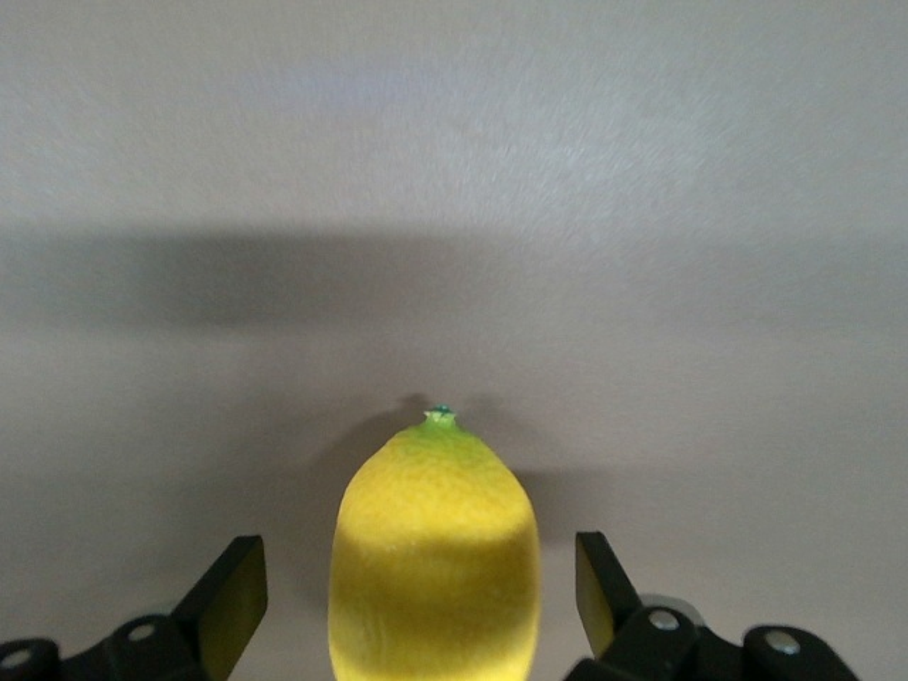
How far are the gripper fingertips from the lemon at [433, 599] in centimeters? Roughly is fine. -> around 4 cm
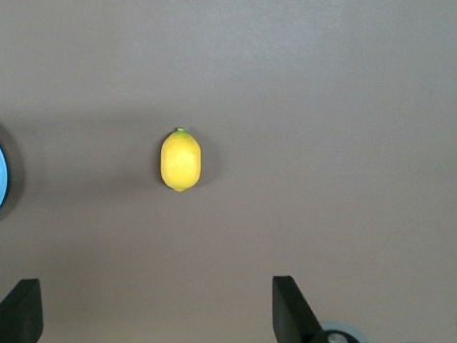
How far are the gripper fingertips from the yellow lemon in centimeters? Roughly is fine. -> around 39 cm
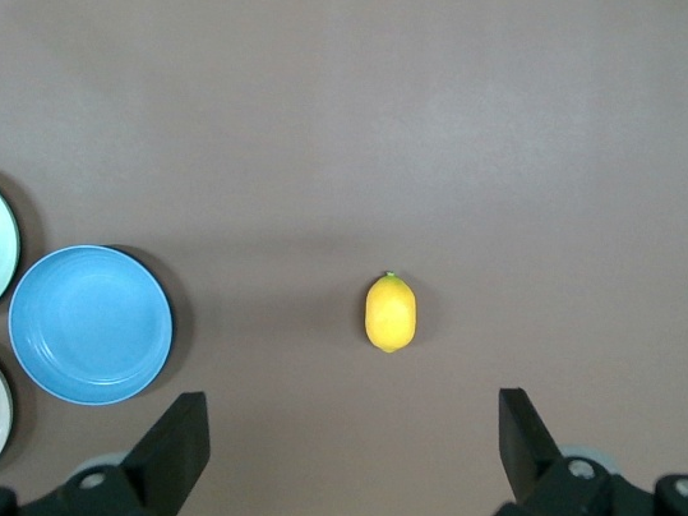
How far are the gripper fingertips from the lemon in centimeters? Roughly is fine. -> around 40 cm
